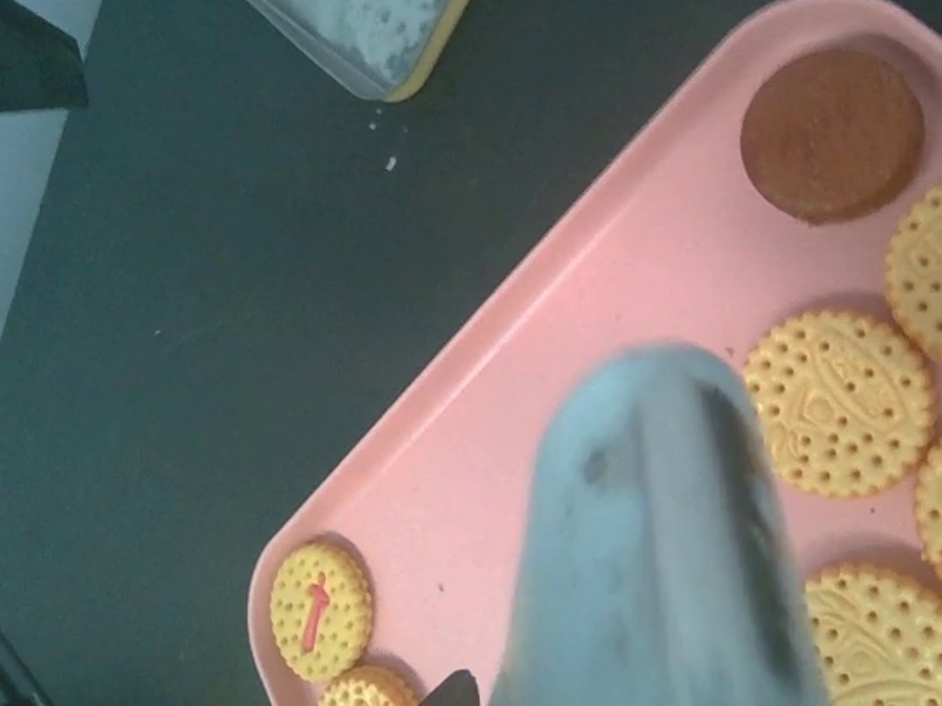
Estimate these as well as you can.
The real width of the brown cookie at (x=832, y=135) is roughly 0.043 meters.
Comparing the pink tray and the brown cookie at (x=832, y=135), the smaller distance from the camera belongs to the brown cookie.
